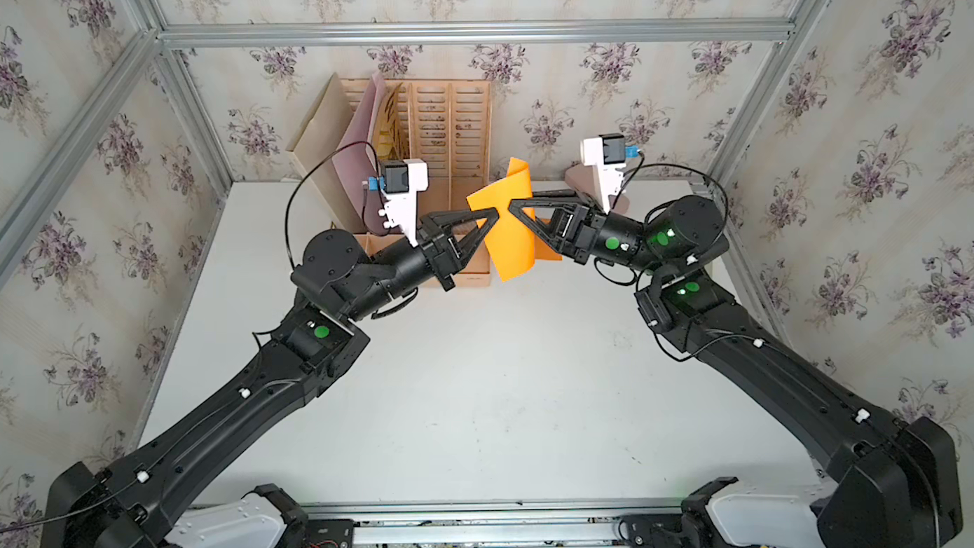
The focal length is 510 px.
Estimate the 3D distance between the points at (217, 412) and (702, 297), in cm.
51.1
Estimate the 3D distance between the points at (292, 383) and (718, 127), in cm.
109.4
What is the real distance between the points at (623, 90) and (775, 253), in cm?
46.4
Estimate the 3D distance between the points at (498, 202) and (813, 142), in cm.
72.8
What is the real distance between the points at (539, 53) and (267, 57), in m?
0.552
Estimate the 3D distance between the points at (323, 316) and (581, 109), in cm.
80.4
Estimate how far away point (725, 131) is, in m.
1.179
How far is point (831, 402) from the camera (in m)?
0.452
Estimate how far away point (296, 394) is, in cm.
50.0
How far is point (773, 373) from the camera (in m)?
0.489
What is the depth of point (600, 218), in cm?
56.1
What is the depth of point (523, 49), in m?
1.038
